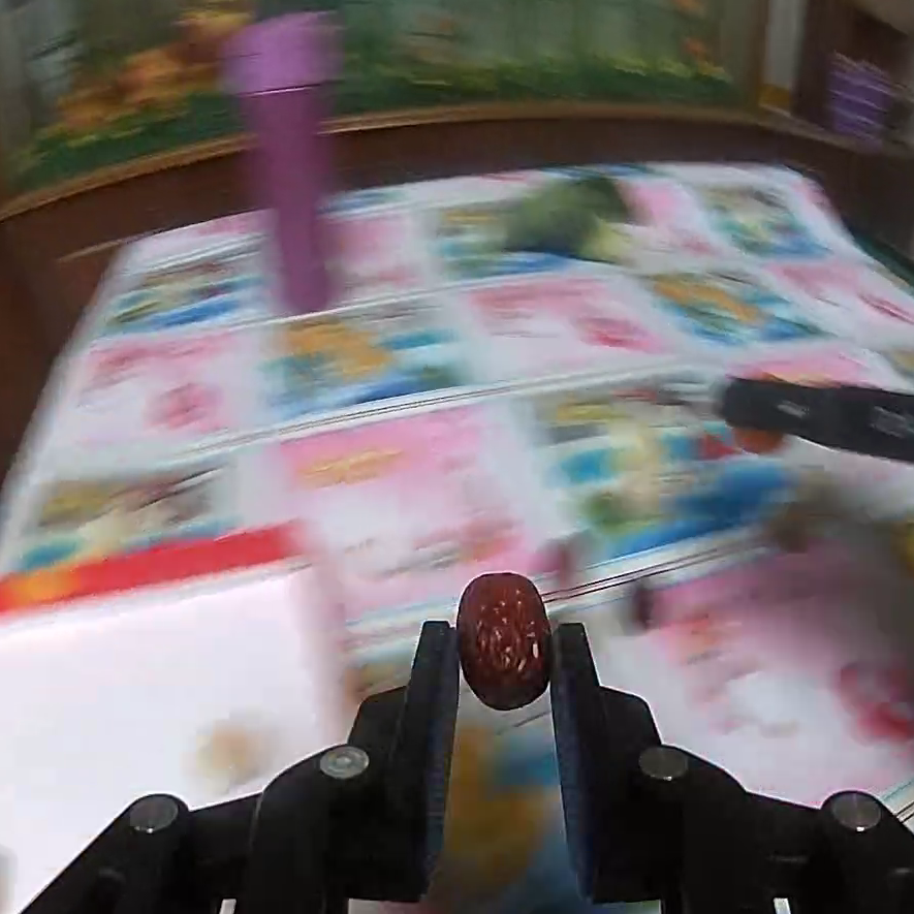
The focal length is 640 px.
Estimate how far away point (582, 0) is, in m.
1.141
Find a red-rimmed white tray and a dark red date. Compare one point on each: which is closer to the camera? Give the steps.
Red-rimmed white tray: at (88, 686), depth: about 21.1 cm
Dark red date: at (503, 642), depth: about 11.8 cm
Depths: 11.8 < 21.1
Closer: dark red date
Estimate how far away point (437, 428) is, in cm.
35.2
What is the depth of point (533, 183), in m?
0.599
